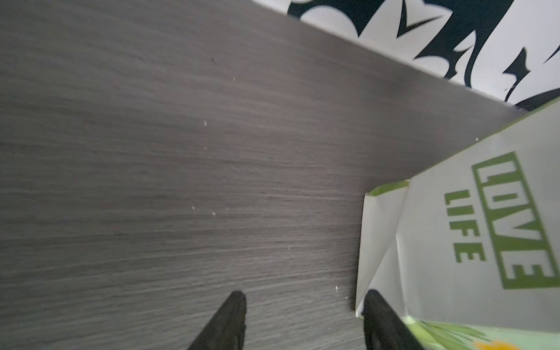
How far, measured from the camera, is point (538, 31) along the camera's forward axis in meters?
0.343

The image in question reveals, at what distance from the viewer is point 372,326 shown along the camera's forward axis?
7.8 centimetres

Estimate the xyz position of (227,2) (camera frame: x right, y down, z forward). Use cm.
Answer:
(-5.5, -17.3, 25.2)

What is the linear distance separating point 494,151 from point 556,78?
1.953 ft

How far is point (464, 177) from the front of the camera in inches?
5.77

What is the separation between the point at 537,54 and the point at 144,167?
2.176 feet

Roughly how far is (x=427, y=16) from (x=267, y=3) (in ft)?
0.778

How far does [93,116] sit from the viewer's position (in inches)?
6.86

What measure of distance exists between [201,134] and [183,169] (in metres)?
0.032

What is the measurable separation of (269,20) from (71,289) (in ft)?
0.927

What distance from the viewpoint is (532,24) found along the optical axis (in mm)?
332

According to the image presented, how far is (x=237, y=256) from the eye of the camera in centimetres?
17.6

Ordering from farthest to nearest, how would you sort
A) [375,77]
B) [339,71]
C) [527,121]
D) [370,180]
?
[375,77] > [339,71] > [370,180] > [527,121]

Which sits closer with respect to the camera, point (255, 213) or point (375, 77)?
point (255, 213)

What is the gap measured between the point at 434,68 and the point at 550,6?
6.48 inches

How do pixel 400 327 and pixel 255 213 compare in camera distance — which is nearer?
pixel 400 327

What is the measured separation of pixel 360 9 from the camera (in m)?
0.311

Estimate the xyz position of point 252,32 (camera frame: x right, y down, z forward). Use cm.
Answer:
(-2.8, -14.5, 25.2)

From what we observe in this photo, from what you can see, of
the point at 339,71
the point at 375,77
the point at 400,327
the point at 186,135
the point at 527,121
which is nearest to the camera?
the point at 400,327

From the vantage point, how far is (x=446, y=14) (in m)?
0.318

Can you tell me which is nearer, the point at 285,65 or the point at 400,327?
the point at 400,327

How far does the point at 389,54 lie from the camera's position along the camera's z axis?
37.5cm

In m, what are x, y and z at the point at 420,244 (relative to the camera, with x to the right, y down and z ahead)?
(0.104, 0.048, 0.157)
